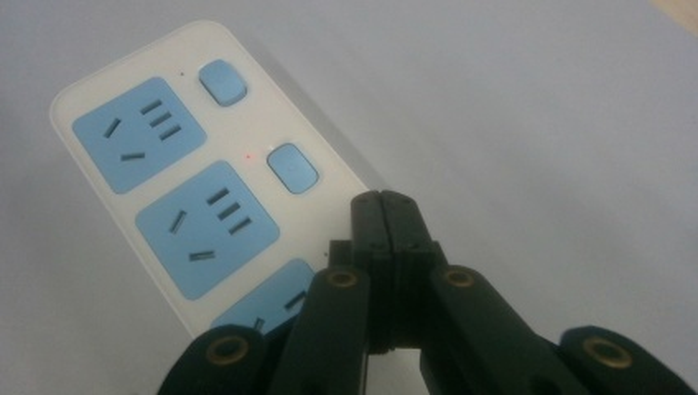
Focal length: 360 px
Reading the image line by line, starting at the top like a page of text, which of the power strip or the blue switch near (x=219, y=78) comes earlier?
The blue switch.

Scanning upward from the bottom edge of the image, which of the power strip or the blue switch do you hit last?
The blue switch.

Where would you grab the blue switch, its right or left side, to pull it in toward the middle of the image?
Right.

